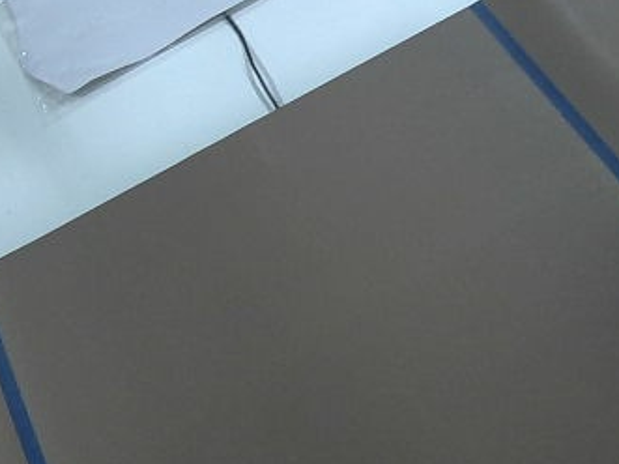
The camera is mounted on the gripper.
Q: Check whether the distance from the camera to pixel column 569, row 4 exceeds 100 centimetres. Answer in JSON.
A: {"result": false}
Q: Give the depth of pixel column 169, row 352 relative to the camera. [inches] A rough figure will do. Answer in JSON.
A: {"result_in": 22}
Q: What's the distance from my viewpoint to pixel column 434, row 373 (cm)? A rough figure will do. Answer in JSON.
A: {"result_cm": 52}
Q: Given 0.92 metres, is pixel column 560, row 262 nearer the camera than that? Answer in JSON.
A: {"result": true}
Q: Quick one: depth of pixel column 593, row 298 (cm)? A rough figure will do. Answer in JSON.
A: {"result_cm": 52}
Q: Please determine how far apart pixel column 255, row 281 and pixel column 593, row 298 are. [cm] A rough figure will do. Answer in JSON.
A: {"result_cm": 21}
